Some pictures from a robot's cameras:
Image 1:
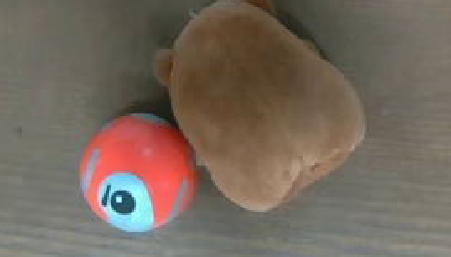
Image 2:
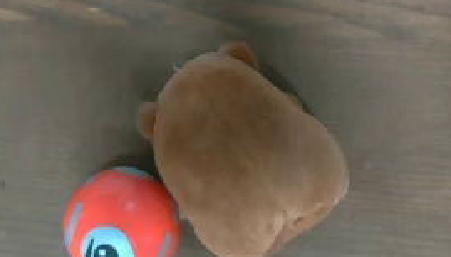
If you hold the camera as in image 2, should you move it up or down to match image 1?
down
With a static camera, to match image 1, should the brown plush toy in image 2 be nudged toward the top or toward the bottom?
toward the top
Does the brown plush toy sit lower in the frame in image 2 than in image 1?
yes
